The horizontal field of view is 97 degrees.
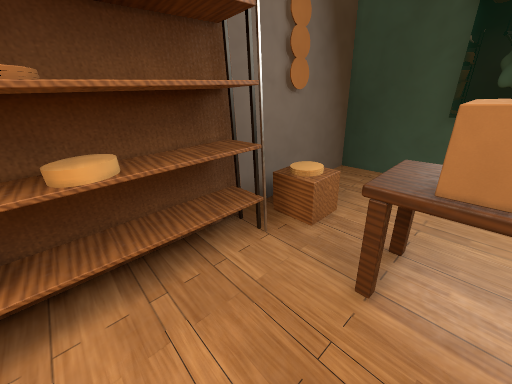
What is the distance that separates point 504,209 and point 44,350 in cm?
240.3

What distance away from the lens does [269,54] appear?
247.1 cm

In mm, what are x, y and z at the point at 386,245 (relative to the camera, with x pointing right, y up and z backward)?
(1153, -473, -2006)

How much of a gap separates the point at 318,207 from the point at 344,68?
245.9 centimetres

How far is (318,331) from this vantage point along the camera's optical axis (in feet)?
4.313

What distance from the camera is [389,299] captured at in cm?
149.1

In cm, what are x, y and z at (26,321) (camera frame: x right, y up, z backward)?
(-148.8, -84.0, -147.2)

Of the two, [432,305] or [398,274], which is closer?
[432,305]

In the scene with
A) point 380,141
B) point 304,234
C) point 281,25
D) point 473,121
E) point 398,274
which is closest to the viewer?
point 473,121

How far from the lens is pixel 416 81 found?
10.048 feet

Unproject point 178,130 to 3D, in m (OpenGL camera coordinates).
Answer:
(-0.655, 0.520, -1.919)

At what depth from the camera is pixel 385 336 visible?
4.164 ft

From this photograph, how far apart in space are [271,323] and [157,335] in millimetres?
678

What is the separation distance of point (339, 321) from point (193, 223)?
1191mm

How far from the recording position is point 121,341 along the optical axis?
1.317 metres

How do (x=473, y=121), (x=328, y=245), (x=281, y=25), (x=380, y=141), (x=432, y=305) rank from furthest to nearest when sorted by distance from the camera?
(x=380, y=141)
(x=281, y=25)
(x=328, y=245)
(x=432, y=305)
(x=473, y=121)

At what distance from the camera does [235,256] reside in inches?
77.51

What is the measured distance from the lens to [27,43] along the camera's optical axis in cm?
124.0

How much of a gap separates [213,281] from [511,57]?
363.6cm

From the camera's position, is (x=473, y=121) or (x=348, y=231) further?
(x=348, y=231)

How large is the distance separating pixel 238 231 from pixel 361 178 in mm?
2290

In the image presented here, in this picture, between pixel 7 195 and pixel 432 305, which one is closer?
pixel 7 195

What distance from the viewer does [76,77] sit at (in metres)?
1.408
